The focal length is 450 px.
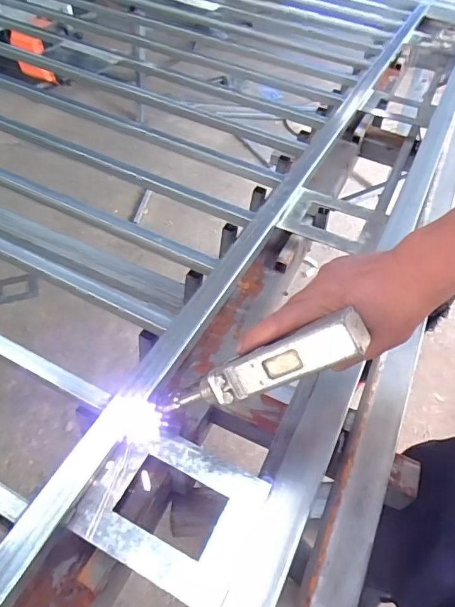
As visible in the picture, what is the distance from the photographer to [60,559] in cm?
42.0

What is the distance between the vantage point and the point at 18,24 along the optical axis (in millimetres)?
1069

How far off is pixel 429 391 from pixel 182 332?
124.5 centimetres

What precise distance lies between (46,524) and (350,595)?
0.269 m

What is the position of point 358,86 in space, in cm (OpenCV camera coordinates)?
(29.9, -49.6, 102.8)

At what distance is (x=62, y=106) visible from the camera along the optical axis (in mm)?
846

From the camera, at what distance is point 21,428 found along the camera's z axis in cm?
129.6

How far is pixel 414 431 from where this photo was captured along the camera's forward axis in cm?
140.6

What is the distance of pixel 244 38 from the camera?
1.128 meters

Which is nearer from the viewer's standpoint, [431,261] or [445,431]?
[431,261]

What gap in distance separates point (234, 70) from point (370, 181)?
1506mm

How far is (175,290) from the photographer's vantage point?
760mm

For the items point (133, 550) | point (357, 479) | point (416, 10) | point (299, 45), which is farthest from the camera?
point (416, 10)

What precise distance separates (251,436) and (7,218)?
1.982 ft

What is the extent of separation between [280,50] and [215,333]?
0.841m

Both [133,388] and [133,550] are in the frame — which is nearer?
[133,550]

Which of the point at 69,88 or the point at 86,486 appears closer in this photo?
the point at 86,486

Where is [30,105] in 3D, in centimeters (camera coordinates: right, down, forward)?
(-37.9, -38.0, 86.4)

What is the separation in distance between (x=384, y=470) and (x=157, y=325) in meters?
0.295

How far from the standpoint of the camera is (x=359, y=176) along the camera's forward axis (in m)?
2.231

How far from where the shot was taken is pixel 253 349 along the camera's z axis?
0.375 meters

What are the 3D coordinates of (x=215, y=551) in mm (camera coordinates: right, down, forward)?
(-11, 216, 391)

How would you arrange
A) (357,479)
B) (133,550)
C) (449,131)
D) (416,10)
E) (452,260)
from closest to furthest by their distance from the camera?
(452,260) < (133,550) < (357,479) < (449,131) < (416,10)
